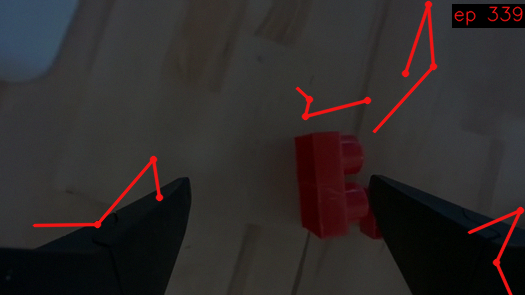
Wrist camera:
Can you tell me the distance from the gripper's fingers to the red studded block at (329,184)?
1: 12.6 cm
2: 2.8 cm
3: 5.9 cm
3: 5.9 cm
